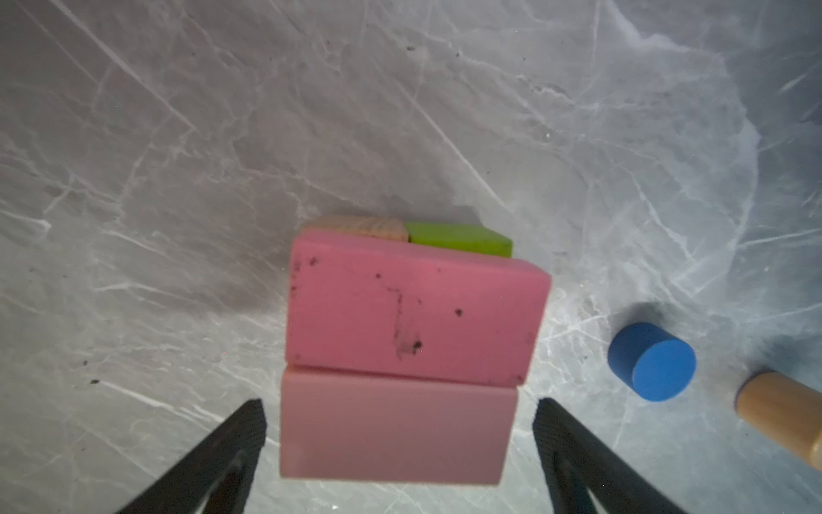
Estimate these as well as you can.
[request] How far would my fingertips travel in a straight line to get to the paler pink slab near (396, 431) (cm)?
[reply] 1.9 centimetres
